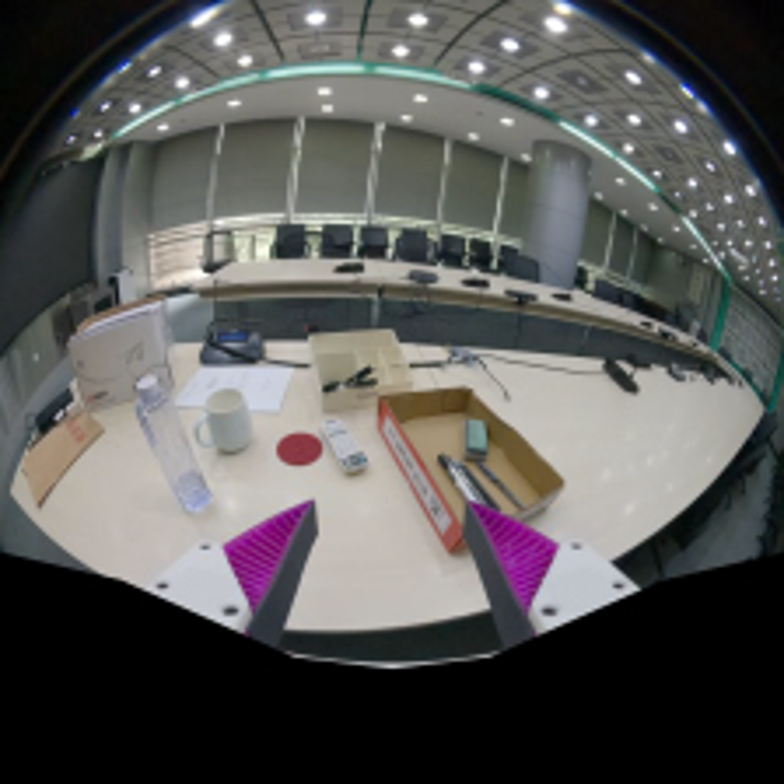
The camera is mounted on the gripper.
(1) Which of the two, the cardboard box at (337, 355) or the white cup, is wider in reality?
Solution: cardboard box
(2) If the cardboard box at (337, 355) stays put, does the white cup need a nudge closer to the camera or farther from the camera to meet it?
Solution: farther
